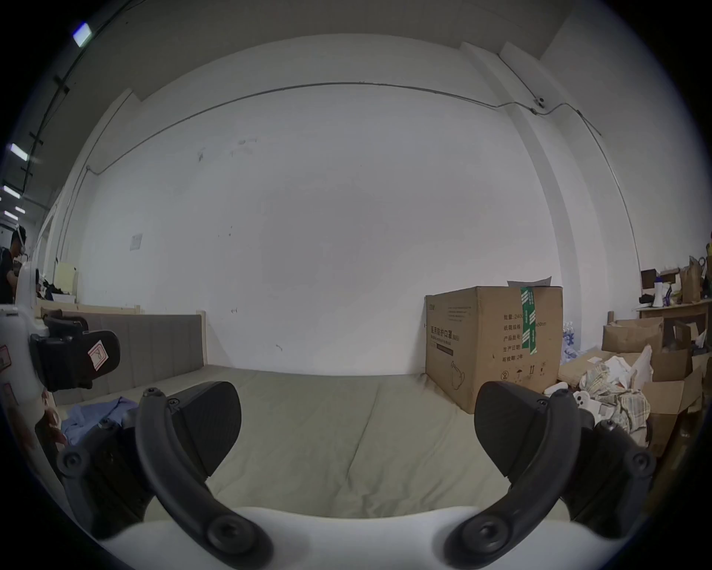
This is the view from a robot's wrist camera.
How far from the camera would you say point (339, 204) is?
136 cm
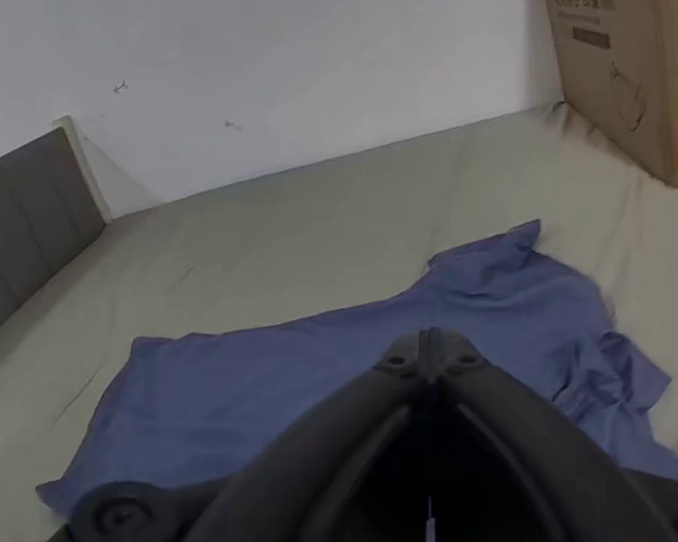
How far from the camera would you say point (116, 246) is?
119 cm
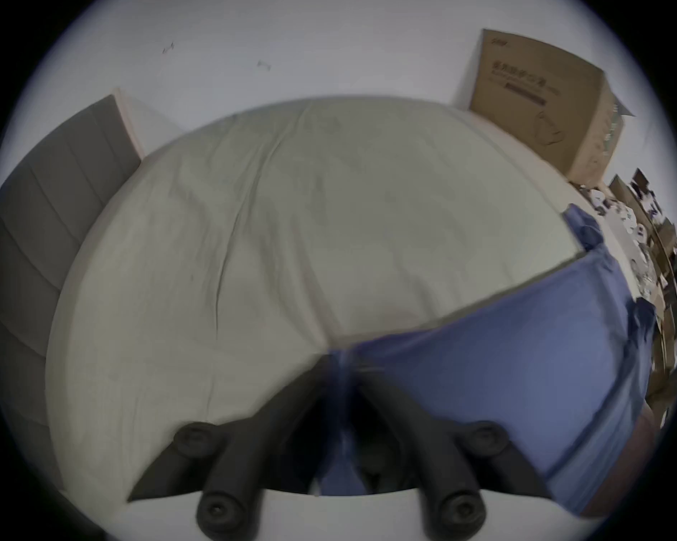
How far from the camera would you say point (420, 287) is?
14 cm
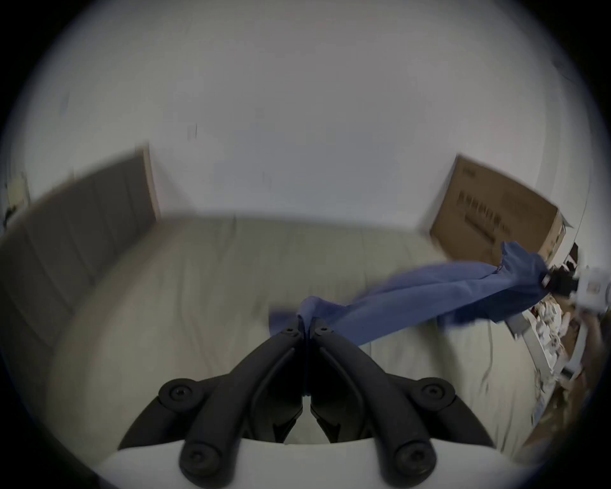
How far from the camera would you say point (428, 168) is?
71 cm
